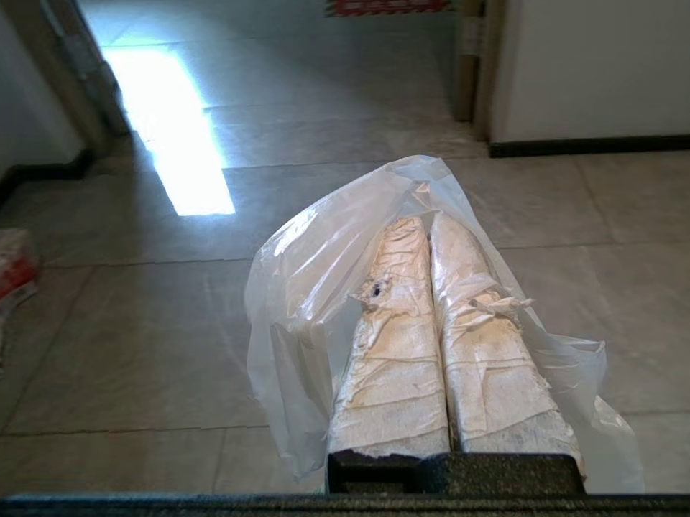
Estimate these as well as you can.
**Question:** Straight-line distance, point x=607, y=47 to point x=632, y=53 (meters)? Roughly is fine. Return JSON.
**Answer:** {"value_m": 0.07}

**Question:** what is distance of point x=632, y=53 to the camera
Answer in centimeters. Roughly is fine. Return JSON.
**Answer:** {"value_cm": 108}

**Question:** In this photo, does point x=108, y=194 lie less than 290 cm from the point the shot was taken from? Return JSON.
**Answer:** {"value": true}

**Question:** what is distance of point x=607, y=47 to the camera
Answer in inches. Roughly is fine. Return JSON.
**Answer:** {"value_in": 42}

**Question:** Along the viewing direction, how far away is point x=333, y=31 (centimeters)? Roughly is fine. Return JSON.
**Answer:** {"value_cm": 210}

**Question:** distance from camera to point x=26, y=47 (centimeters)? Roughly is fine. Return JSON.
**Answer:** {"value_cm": 125}

